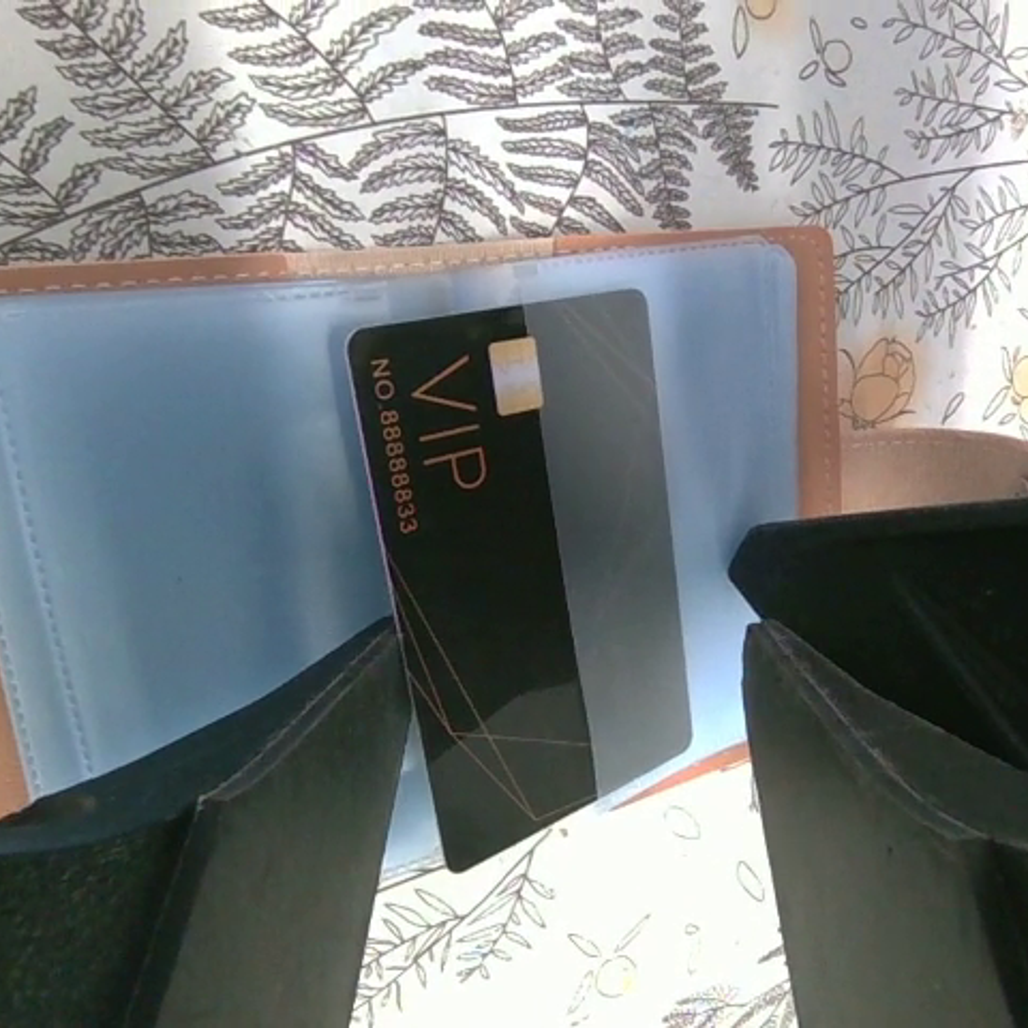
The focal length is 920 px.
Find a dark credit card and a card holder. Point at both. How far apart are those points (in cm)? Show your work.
Dark credit card: at (446, 369), depth ≈ 13.3 cm
Card holder: at (144, 405), depth ≈ 12.5 cm
Offset across the image ≈ 4.1 cm
Depth offset = 13.3 - 12.5 = 0.8 cm
Distance = √(offset across the image² + depth offset²) = √(4.1² + 0.8²) = 4.2 cm
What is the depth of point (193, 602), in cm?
13.3
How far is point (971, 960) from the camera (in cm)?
6.5
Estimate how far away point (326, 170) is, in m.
0.140
